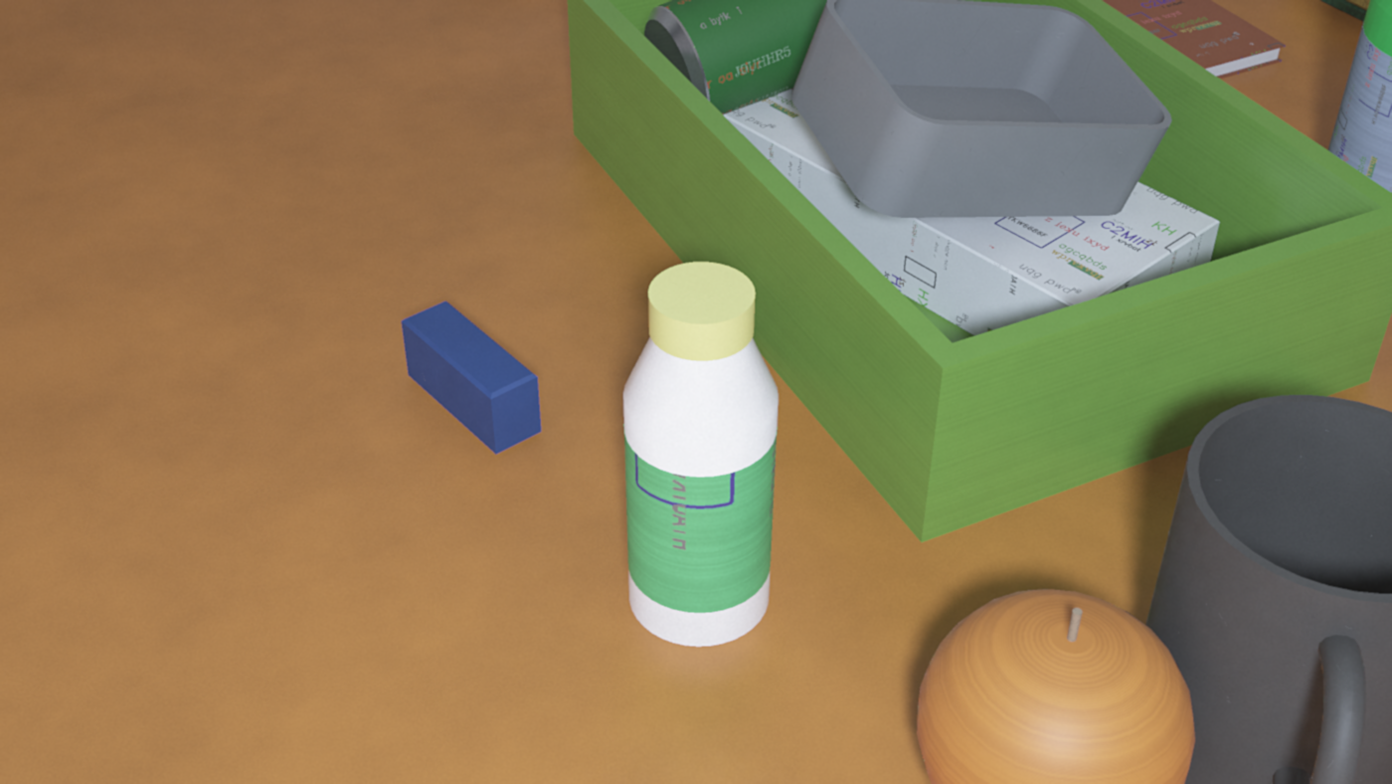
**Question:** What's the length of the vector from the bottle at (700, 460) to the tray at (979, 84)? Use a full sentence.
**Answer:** The real-world distance between the bottle at (700, 460) and the tray at (979, 84) is approximately 276 mm.

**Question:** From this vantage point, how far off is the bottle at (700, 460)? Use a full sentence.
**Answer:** The range from the camera to the bottle at (700, 460) is 481 mm.

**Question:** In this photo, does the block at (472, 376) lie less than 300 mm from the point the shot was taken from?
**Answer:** no

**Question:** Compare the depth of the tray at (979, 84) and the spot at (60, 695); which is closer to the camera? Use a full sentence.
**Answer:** Weighing the tray at (979, 84) against the spot at (60, 695) for camera distance, the nearer is the spot at (60, 695).

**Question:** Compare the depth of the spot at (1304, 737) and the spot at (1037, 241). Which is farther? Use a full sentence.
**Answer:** Given the spot at (1304, 737) and the spot at (1037, 241), the farther one from the lens is the spot at (1037, 241).

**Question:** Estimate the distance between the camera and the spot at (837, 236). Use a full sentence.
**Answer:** The z-distance from the camera to the spot at (837, 236) is 577 mm.

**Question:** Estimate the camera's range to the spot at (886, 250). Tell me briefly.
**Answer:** The spot at (886, 250) sits 669 mm from the camera.

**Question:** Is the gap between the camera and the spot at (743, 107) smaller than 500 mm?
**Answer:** no

